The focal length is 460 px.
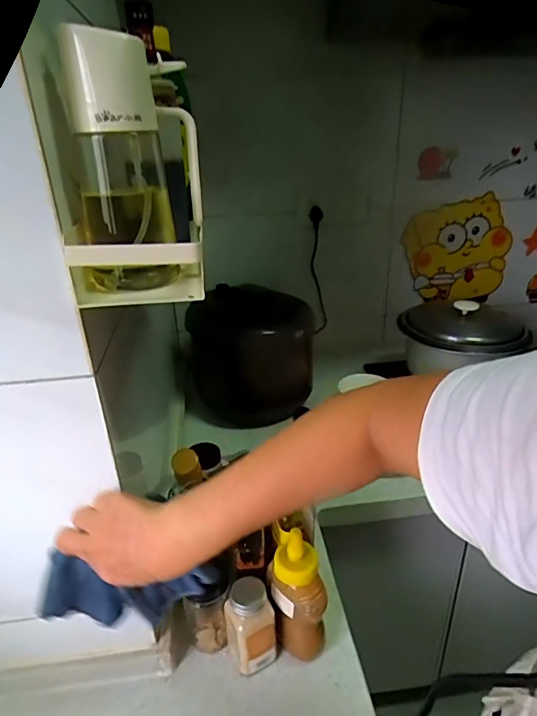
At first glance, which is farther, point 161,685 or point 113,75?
point 161,685

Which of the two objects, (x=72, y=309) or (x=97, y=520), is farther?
(x=97, y=520)

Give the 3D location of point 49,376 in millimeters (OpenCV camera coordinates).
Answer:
(-188, 16, 395)

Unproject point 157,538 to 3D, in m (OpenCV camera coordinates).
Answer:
(-0.095, 0.156, 0.396)

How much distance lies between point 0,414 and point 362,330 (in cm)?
113.5

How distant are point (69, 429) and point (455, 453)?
0.33 meters

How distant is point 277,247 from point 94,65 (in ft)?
2.93

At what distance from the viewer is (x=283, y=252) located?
121.3 centimetres

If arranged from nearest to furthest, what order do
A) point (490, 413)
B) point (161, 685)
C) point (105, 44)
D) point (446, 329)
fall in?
point (490, 413)
point (105, 44)
point (161, 685)
point (446, 329)

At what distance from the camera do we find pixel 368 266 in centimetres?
127.7

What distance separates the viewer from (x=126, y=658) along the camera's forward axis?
56.9cm

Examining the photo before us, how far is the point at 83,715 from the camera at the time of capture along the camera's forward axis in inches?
20.85

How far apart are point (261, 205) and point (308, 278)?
224 millimetres

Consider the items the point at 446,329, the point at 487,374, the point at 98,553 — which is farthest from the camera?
the point at 446,329

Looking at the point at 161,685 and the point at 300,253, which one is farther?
the point at 300,253

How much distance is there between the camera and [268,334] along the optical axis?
3.188 ft

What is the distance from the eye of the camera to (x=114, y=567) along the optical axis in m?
0.41

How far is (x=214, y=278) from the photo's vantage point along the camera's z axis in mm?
1313

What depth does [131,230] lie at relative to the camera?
403 millimetres

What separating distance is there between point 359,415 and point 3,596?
1.426 feet

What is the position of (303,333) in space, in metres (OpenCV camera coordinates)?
(0.076, -0.054, 0.993)

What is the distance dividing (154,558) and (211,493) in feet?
0.25

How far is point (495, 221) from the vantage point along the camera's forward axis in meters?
1.27
